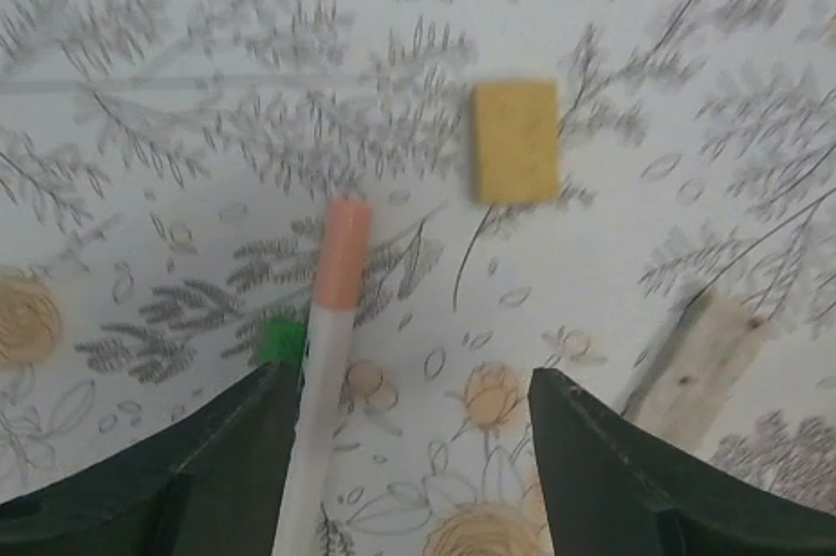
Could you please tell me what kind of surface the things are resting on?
A whitish surface with a floral and leaf pattern.

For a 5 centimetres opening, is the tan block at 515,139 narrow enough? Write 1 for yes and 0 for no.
1

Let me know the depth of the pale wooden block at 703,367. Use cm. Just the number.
20.1

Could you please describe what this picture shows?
Two dark gripper fingers reach over a floral-patterned surface holding a white stick with a salmon-coloured end, a yellow block, a small green object and a pale, wooden-looking piece.

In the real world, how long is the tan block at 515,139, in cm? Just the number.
3.3

